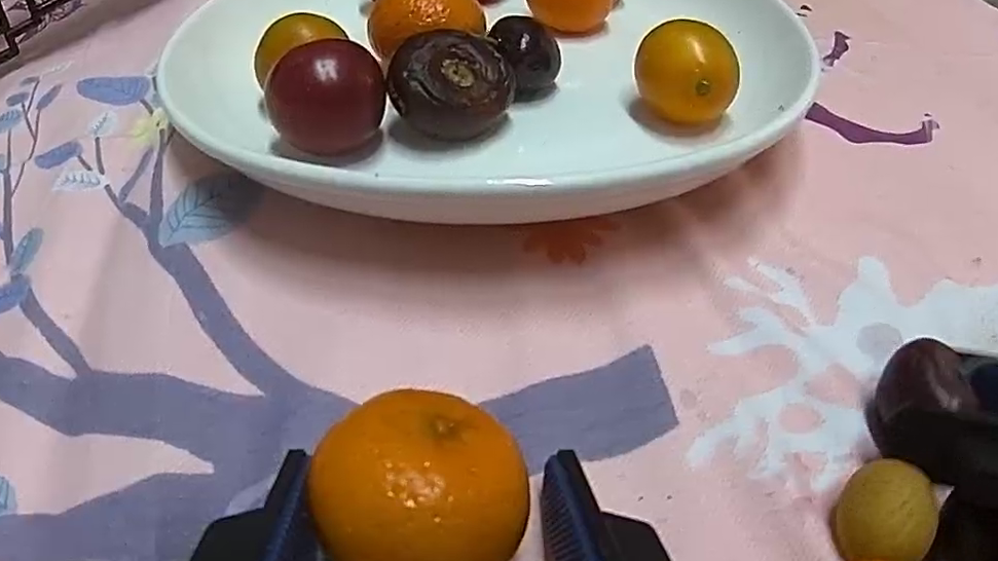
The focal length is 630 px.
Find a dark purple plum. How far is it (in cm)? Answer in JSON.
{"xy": [916, 384], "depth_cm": 11.3}
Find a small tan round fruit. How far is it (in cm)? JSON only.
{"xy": [887, 514], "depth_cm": 10.0}
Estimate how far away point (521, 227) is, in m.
0.182
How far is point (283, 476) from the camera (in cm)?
11.1
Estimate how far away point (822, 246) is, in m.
0.170
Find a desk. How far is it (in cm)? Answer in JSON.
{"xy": [16, 309], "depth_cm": 17.9}
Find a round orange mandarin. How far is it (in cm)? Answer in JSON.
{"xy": [418, 497], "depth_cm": 10.0}
